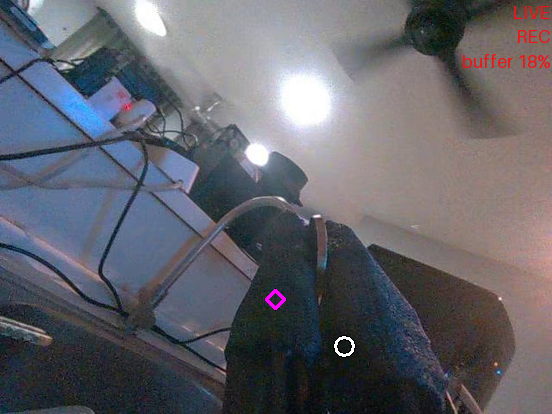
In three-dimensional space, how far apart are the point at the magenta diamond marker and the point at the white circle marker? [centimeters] 1.5
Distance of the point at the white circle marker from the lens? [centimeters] 6.1
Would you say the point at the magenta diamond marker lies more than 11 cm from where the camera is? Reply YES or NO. NO
